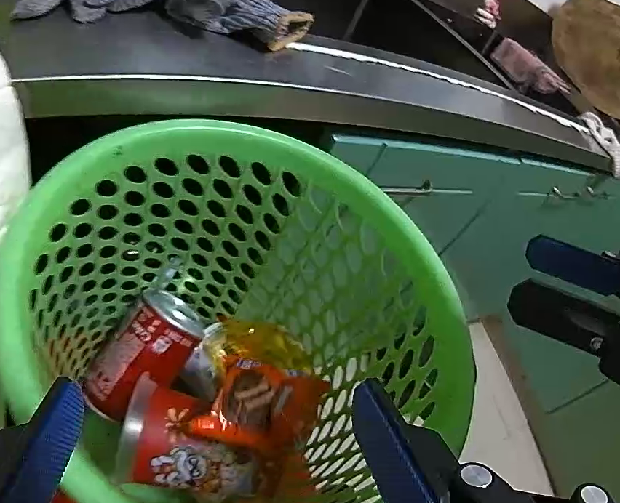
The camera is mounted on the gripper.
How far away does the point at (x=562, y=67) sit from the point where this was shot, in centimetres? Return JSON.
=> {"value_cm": 106.5}
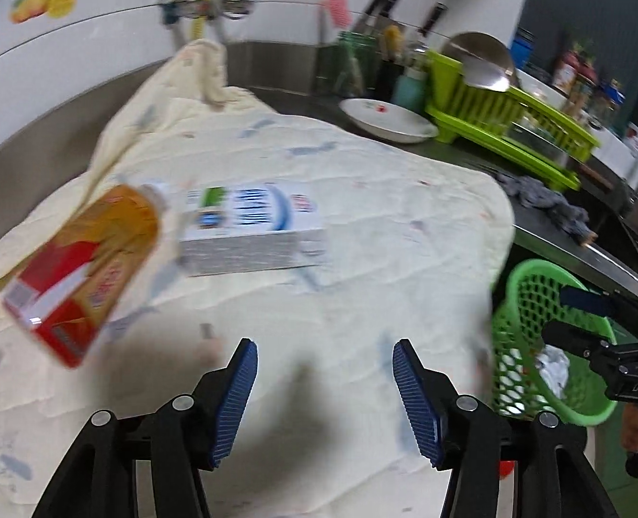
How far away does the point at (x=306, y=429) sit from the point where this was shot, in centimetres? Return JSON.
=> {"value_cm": 15.8}
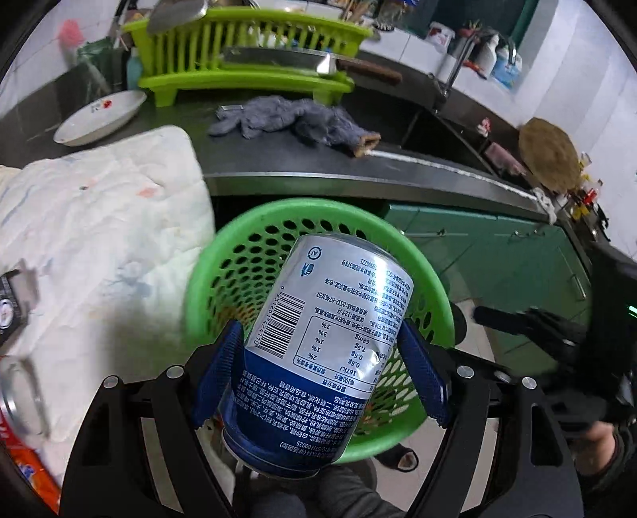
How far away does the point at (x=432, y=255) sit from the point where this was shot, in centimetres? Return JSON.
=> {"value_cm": 52.7}
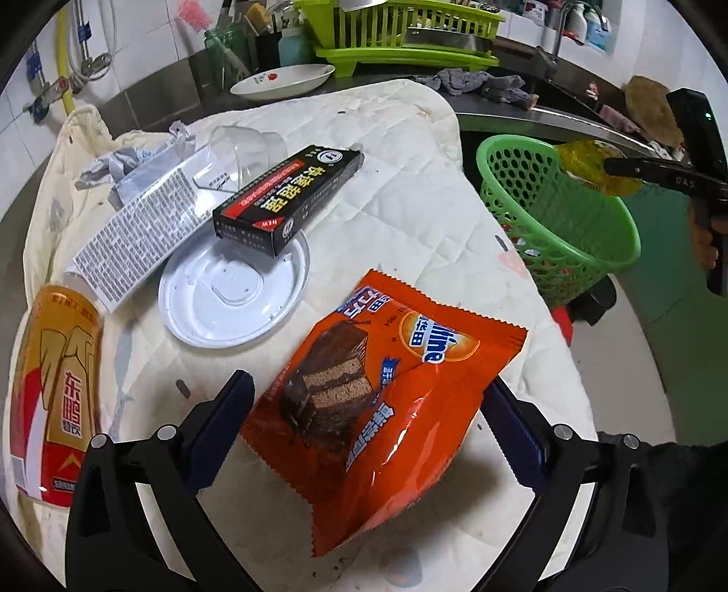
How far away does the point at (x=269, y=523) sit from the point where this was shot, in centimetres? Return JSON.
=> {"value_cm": 9.0}
